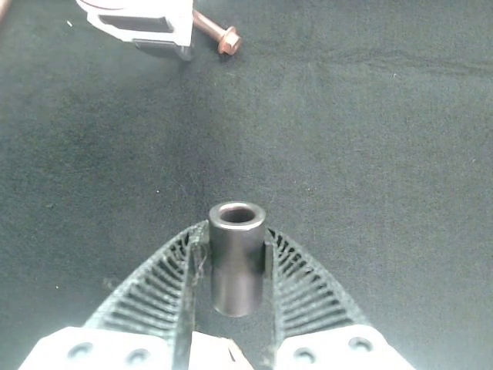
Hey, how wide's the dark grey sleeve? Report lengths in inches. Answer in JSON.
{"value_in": 0.8}
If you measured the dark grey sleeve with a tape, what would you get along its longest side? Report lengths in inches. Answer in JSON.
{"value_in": 1.7}
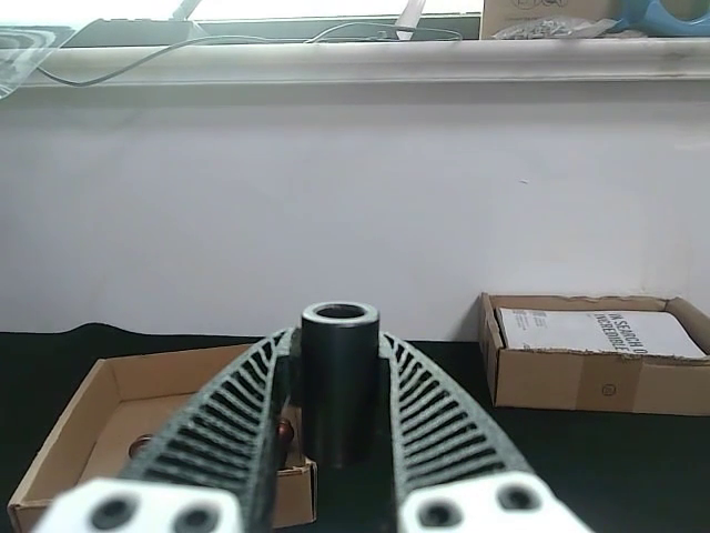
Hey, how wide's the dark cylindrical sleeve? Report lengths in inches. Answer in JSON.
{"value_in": 0.7}
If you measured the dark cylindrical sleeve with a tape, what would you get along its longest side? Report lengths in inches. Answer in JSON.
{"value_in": 1.6}
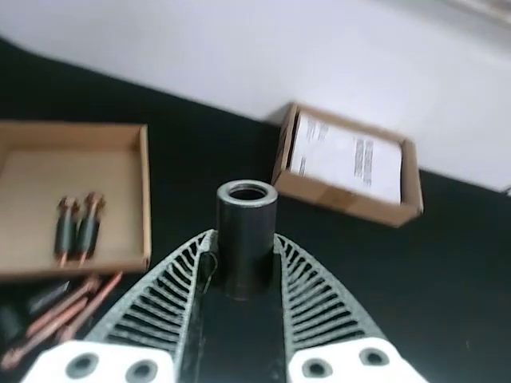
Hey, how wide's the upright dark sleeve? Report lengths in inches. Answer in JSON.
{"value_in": 0.7}
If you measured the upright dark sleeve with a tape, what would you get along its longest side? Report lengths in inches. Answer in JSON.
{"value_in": 1.7}
